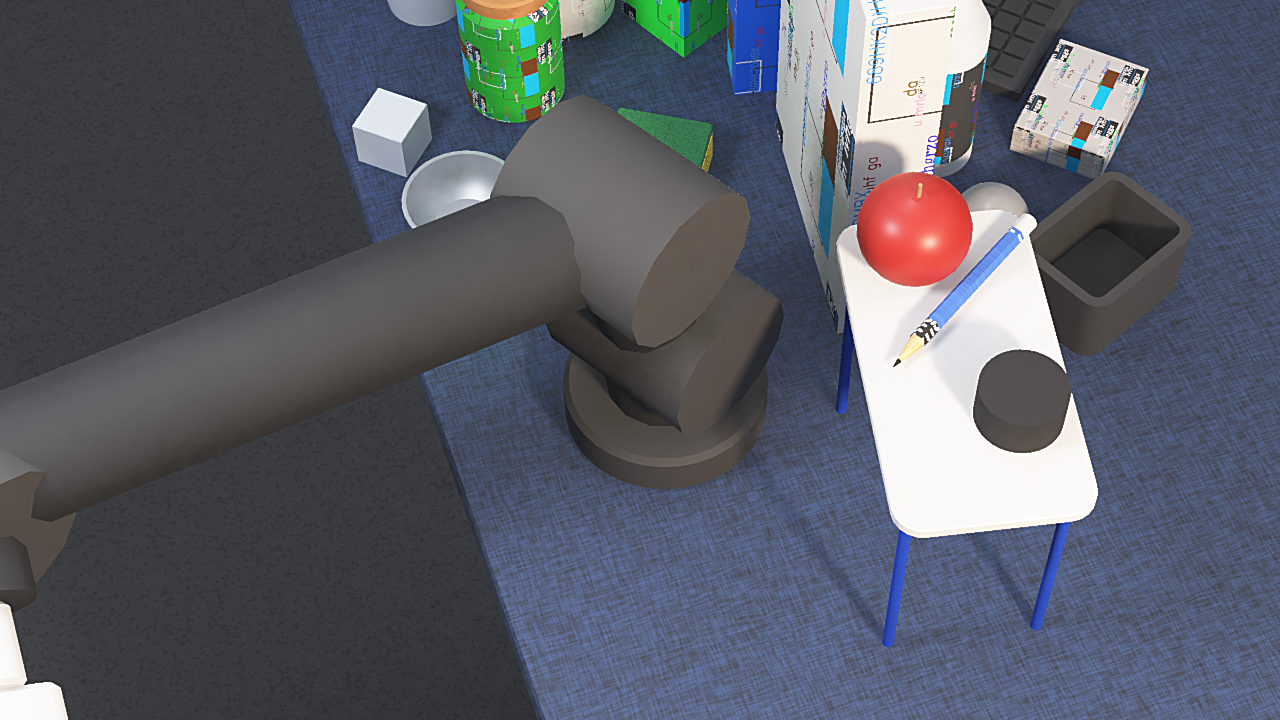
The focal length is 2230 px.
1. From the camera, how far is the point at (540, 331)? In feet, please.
5.0 feet
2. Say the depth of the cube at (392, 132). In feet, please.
5.1 feet
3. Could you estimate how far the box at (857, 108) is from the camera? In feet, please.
4.3 feet
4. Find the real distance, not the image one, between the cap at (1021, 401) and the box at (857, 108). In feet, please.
0.7 feet
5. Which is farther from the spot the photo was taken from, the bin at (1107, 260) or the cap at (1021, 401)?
the bin
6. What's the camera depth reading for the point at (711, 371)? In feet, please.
4.4 feet
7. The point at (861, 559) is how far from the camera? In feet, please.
4.6 feet
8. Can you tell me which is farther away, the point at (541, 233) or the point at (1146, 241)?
the point at (1146, 241)
